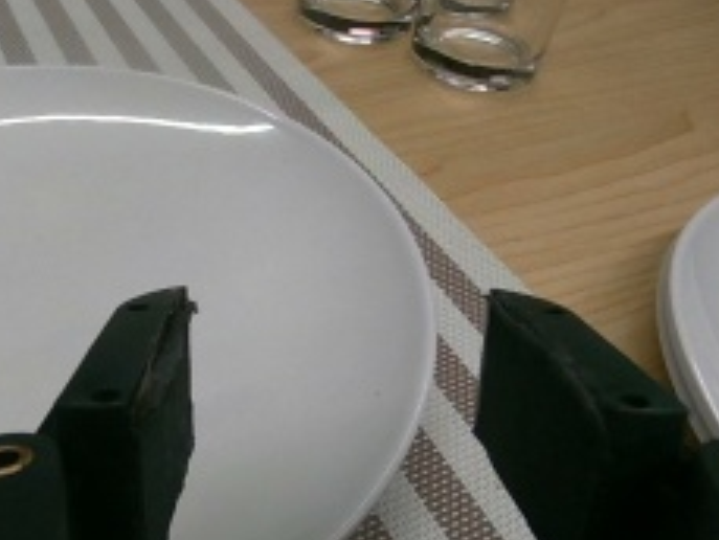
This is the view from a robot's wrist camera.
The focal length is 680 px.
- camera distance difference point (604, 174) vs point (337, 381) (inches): 5
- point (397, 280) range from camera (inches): 9
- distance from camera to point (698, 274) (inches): 10
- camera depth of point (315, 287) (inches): 9
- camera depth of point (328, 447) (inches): 7
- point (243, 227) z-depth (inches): 10
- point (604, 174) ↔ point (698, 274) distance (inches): 4
